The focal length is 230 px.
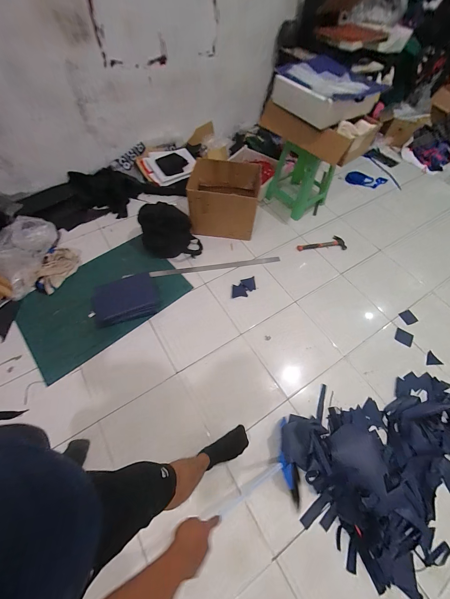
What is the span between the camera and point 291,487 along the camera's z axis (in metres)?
0.970

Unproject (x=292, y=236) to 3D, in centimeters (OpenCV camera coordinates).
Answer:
(49.2, -45.6, 171.0)

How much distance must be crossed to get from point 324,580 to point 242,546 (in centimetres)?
30.8

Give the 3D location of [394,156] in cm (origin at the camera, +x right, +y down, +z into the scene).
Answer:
(151.8, -128.2, 210.7)

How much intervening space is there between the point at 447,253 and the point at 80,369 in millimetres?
2773

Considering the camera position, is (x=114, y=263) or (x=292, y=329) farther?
(x=114, y=263)

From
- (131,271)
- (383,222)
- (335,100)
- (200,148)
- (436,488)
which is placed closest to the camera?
(436,488)

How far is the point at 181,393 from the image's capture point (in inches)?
46.47

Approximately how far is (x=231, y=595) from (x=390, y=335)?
1343 millimetres

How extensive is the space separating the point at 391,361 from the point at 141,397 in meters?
1.310

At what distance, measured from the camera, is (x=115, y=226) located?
5.353 feet

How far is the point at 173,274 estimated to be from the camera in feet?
4.870

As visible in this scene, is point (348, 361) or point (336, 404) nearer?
point (336, 404)

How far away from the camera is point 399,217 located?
176.8 cm

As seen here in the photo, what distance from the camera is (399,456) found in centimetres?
99.1

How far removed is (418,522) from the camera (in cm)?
89.3

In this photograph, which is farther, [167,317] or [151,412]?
[167,317]

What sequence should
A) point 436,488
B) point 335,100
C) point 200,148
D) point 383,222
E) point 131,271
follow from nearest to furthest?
point 436,488 → point 335,100 → point 131,271 → point 383,222 → point 200,148

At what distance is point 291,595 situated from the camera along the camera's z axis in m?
0.837

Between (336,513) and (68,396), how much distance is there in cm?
127.3

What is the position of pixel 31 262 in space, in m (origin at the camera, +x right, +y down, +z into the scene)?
(-1.150, -0.223, 1.399)

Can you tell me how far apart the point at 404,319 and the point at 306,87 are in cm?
136.4

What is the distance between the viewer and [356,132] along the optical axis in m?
1.220
